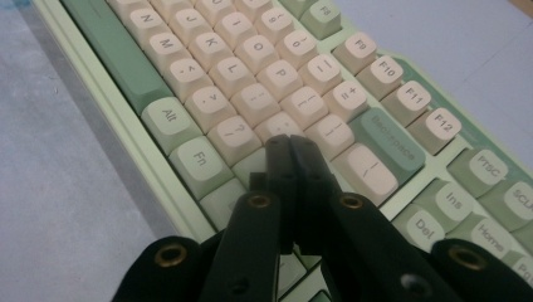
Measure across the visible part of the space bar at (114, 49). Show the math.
True size ≈ 1.7 cm
Endpoints: (100, 59), (131, 38)
Apparent size = √((131 - 100)² + (59 - 38)²) = 37 px
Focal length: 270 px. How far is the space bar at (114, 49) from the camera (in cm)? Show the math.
Distance from the camera = focal length × true size / apparent size = 270 × 1.7 / 37 = 12.4 cm
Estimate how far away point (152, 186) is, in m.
0.109
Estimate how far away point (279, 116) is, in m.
0.122
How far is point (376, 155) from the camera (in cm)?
12.3
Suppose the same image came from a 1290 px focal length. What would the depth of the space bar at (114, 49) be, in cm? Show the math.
Distance from the camera = focal length × true size / apparent size = 1290 × 1.7 / 37 = 59.3 cm
